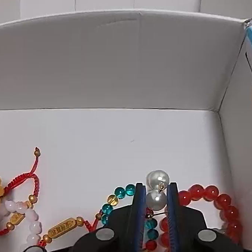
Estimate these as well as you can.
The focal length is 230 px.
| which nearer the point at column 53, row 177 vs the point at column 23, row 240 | the point at column 23, row 240 |
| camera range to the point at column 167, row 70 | 8.5 in |
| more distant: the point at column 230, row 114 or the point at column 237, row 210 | the point at column 230, row 114 |
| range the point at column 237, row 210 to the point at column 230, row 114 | 3.8 in |
